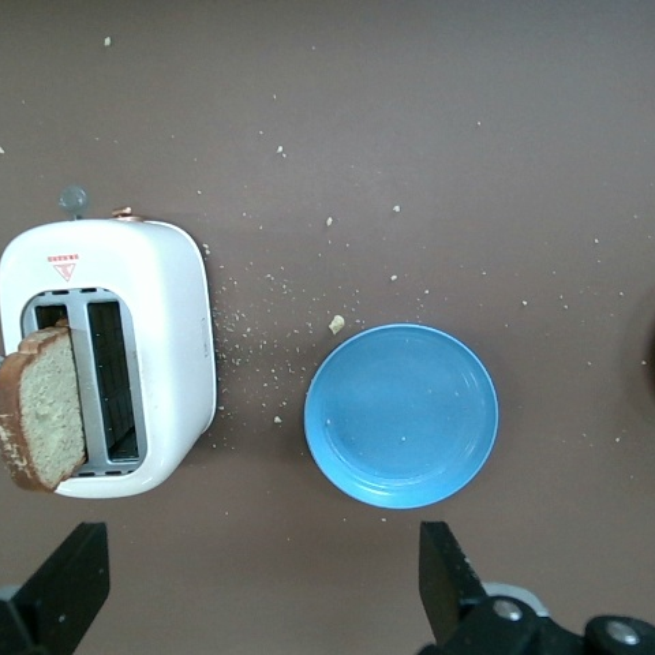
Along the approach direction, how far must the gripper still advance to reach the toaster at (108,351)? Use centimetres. roughly 27.4 cm
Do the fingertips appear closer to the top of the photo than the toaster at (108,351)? no
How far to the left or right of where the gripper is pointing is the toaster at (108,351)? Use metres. left by 0.148 m
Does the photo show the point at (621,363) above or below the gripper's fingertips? above
